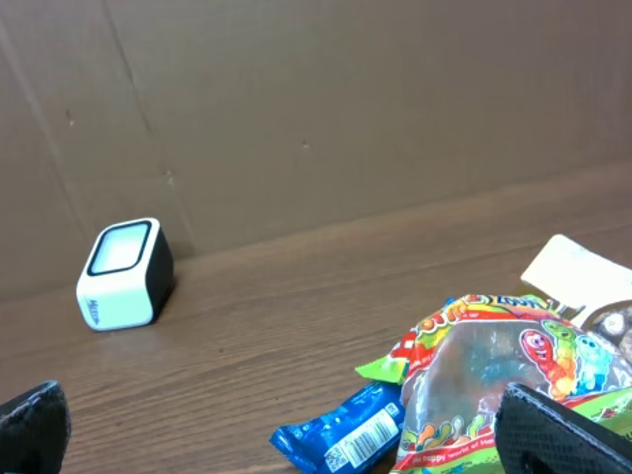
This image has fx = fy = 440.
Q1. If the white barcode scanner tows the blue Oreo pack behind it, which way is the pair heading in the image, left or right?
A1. left

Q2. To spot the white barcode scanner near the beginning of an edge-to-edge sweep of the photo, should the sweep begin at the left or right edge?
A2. left

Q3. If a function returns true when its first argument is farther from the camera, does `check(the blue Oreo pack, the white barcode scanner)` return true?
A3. no

